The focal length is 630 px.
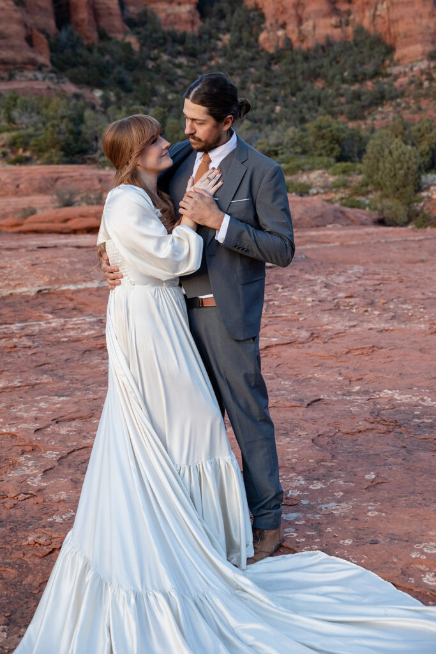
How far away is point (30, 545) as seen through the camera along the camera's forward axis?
2623 millimetres

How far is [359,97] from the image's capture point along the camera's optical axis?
43938 mm

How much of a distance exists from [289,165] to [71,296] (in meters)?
16.2

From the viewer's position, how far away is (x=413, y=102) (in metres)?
42.3

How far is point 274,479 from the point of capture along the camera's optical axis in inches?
96.6

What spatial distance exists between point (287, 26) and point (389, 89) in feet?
52.8

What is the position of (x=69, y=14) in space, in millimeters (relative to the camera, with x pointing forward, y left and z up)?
(49375, 11566, 24403)

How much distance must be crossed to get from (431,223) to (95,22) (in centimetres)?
4413

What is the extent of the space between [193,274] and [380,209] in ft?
46.3

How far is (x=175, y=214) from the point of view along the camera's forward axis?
7.90 feet

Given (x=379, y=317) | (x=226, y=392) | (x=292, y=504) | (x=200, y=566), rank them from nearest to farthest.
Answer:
(x=200, y=566) → (x=226, y=392) → (x=292, y=504) → (x=379, y=317)

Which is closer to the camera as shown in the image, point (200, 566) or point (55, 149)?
point (200, 566)

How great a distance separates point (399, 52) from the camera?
51125mm

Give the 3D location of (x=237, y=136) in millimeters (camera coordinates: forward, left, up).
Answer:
(2584, -78, 779)

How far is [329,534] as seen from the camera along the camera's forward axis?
2621 millimetres

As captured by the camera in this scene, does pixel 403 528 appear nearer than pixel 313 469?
Yes

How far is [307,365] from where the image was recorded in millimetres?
5148

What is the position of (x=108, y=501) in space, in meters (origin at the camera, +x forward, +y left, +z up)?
(2.10, 0.36, -0.58)

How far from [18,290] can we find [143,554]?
618 centimetres

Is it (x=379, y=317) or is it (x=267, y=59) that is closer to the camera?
(x=379, y=317)

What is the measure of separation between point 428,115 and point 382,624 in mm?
40615

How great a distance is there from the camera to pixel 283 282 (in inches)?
320

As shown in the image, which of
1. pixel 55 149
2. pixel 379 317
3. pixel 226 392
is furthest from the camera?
pixel 55 149
